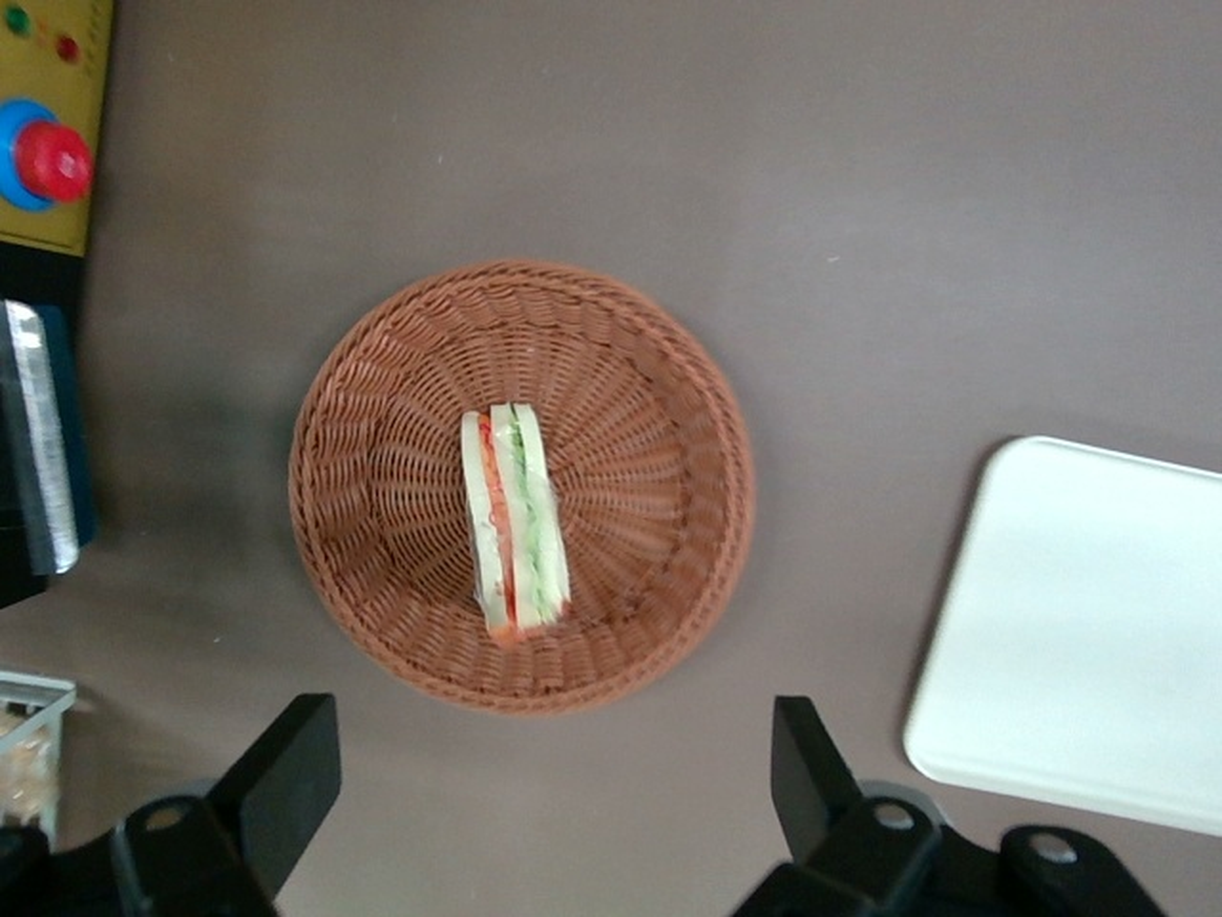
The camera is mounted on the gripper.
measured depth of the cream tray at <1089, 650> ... 53cm
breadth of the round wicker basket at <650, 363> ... 29cm
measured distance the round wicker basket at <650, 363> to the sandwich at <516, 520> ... 13cm
